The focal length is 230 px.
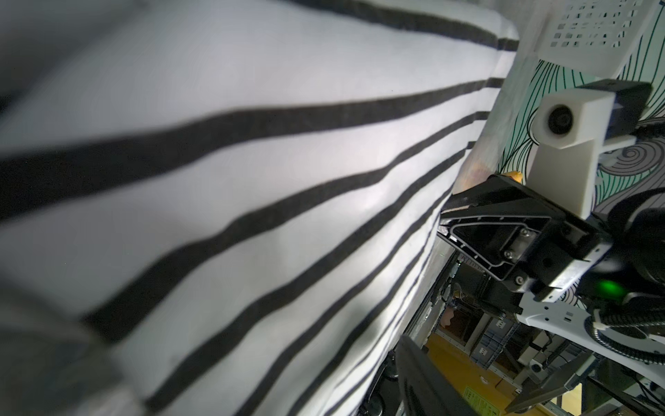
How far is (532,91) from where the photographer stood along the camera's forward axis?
550 mm

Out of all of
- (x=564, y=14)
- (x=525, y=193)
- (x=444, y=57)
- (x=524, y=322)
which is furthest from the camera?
(x=524, y=322)

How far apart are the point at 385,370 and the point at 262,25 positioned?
40.6cm

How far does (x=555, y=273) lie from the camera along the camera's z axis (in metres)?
0.180

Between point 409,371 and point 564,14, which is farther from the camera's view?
point 564,14

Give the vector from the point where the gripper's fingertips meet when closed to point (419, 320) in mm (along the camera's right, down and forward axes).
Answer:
(187, 152, 379)

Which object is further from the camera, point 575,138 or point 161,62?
point 575,138

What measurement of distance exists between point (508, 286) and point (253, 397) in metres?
0.212

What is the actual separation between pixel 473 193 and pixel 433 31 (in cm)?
17.3

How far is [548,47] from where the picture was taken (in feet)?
1.251

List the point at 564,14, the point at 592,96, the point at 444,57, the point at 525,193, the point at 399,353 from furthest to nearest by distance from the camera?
the point at 564,14 > the point at 525,193 > the point at 592,96 > the point at 399,353 > the point at 444,57

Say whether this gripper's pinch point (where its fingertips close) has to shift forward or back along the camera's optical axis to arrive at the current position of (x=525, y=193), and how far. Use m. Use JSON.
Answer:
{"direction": "forward", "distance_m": 0.102}

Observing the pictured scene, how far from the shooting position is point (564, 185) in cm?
19.0

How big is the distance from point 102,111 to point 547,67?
78.1cm

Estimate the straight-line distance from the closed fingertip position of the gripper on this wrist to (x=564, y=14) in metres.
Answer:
0.557

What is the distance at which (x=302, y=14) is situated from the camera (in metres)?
0.044

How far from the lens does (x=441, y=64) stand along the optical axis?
67mm

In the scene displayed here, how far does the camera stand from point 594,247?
0.166 m

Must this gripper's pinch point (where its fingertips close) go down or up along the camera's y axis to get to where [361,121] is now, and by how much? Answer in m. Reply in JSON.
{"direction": "up", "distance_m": 0.072}

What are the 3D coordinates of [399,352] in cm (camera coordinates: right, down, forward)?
(2.7, 5.0, 8.9)

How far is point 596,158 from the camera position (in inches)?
6.55

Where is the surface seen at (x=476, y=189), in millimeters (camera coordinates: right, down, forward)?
(131, -19, 206)

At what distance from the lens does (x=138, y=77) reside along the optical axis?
1.51 inches

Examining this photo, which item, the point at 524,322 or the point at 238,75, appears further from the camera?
the point at 524,322

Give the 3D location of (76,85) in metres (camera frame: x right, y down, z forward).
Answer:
(-0.038, -0.018, 0.036)

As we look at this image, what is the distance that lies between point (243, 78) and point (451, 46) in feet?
0.199

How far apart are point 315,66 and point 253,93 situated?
0.046 feet
